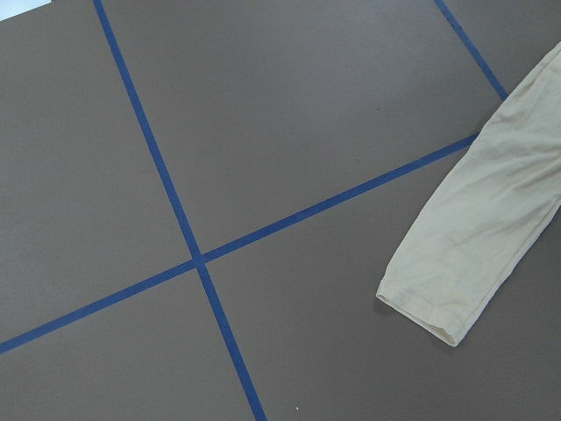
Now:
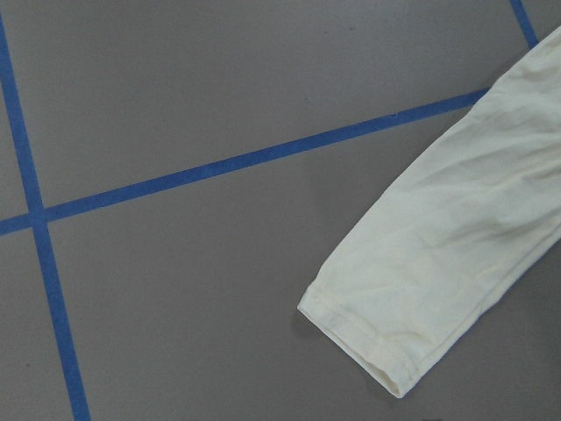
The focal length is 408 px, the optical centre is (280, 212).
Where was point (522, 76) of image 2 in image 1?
[500, 121]
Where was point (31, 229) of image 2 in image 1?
[195, 269]
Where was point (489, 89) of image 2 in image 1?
[479, 133]
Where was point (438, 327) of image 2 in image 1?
[473, 296]
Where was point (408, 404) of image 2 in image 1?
[462, 350]
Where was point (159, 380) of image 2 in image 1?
[293, 355]
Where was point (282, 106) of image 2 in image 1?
[342, 166]
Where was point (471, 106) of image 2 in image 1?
[468, 146]
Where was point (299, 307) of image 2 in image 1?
[377, 294]
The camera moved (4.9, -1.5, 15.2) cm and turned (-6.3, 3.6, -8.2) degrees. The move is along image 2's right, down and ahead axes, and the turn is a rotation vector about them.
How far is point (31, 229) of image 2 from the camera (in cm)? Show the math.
In image 1: (195, 269)
Lens distortion: small
With the camera's turn undone = (195, 269) rotated by (6.3, -3.6, 8.2) degrees = (165, 210)
Parallax in x = 165 - 31 = 134 px
Pixels from centre = 165 - 280 = -115 px
Depth = (focal length · move right - pixels from centre · move ahead) / parallax = (408 · 4.9 - (-115) · 15.2) / 134 = (1999.2 - (-1748)) / 134 = 3747.2 / 134 = 28.0 cm
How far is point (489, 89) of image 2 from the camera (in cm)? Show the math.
In image 1: (479, 133)
Lens distortion: small
With the camera's turn undone = (479, 133) rotated by (6.3, -3.6, 8.2) degrees = (465, 116)
Parallax in y = 116 - 89 = 27 px
Pixels from centre = 116 - 212 = -96 px
Depth = (focal length · move down - pixels from centre · move ahead) / parallax = (408 · (-1.5) - (-96) · 15.2) / 27 = (-612 - (-1459.2)) / 27 = 847.2 / 27 = 31.4 cm
